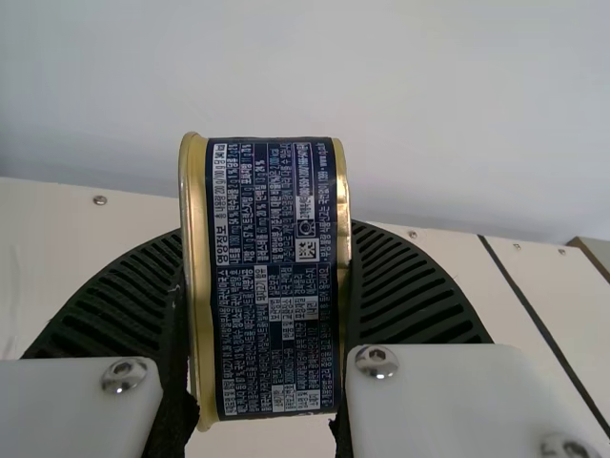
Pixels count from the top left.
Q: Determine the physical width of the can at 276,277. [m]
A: 0.044m
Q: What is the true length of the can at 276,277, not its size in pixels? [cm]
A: 7.9cm
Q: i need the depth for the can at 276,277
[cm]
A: 10.2cm
